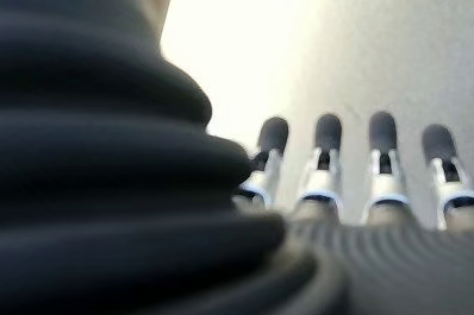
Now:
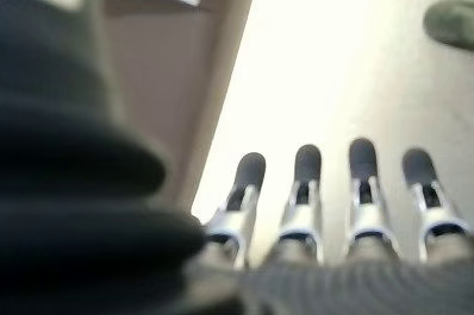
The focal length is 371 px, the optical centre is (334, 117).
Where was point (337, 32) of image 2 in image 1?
[237, 76]
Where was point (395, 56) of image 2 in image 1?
[283, 93]
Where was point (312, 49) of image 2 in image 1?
[218, 90]
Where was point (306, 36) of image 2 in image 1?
[213, 80]
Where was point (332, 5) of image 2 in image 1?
[234, 55]
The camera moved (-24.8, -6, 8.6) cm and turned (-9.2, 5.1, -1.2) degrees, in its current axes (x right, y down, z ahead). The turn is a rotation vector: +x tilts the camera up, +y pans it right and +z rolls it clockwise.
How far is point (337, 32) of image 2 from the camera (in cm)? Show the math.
In image 1: (237, 76)
Lens distortion: small
With the camera's turn undone = (237, 76) rotated by (9.2, -5.1, 1.2) degrees = (198, 9)
Disparity in x = 198 - 337 = -139 px
Pixels from centre = 198 - 334 = -136 px
Depth = (focal length × move right - pixels from centre × move ahead) / disparity = (371 × (-24.8) - (-136) × 8.6) / (-139) = (-9200.8 - (-1169.6)) / (-139) = -8031.2 / (-139) = 57.8 cm
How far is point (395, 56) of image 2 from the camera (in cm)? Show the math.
In image 1: (283, 93)
Lens distortion: small
With the camera's turn undone = (283, 93) rotated by (9.2, -5.1, 1.2) degrees = (248, 30)
Disparity in x = 248 - 395 = -147 px
Pixels from centre = 248 - 334 = -86 px
Depth = (focal length × move right - pixels from centre × move ahead) / disparity = (371 × (-24.8) - (-86) × 8.6) / (-147) = (-9200.8 - (-739.6)) / (-147) = -8461.2 / (-147) = 57.6 cm
